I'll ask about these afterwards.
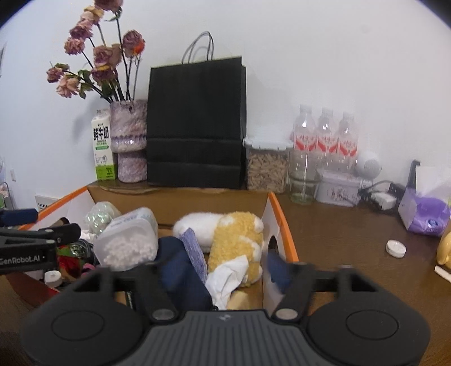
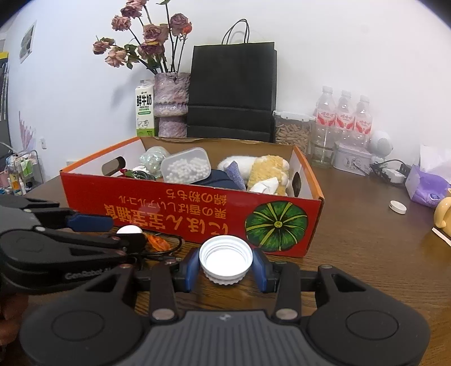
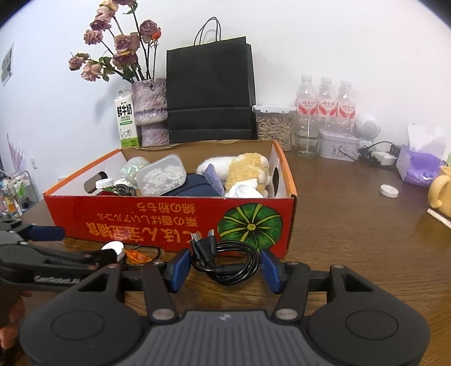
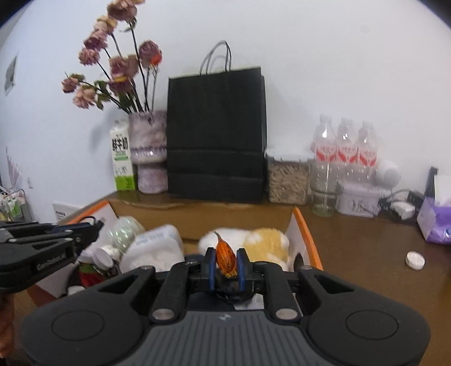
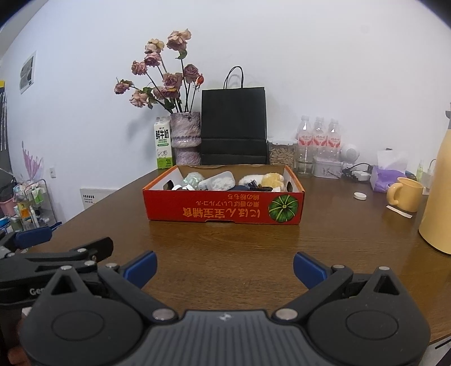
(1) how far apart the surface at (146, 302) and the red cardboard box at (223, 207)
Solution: ~13.9 inches.
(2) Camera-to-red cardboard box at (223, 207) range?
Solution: ~16.3 inches.
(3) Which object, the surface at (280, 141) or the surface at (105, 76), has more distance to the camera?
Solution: The surface at (105, 76).
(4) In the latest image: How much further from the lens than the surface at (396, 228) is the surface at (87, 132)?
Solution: ~27.3 inches.
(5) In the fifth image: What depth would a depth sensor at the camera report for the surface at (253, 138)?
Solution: ~29.9 inches.
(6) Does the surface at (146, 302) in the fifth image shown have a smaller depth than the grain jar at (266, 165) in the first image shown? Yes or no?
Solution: Yes.
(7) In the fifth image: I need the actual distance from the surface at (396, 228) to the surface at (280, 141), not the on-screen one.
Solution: ~20.1 inches.
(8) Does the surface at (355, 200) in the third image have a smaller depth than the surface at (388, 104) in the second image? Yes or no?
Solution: Yes.
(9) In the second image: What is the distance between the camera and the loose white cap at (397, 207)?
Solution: ~12.1 inches.
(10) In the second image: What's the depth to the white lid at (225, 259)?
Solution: ~5.7 inches.
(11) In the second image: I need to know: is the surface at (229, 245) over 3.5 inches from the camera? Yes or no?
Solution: Yes.
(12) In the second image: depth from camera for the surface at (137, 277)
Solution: ~3.5 inches.
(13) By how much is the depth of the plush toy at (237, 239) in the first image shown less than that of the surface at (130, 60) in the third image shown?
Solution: 9.4 inches.
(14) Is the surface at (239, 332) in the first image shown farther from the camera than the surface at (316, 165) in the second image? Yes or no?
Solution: No.
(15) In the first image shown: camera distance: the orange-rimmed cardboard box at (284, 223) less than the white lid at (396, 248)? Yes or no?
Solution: Yes.
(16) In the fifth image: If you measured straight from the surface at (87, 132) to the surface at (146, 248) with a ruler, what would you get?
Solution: ~45.2 inches.
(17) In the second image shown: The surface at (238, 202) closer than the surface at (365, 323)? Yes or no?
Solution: No.
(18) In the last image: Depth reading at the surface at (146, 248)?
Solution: ~13.9 inches.
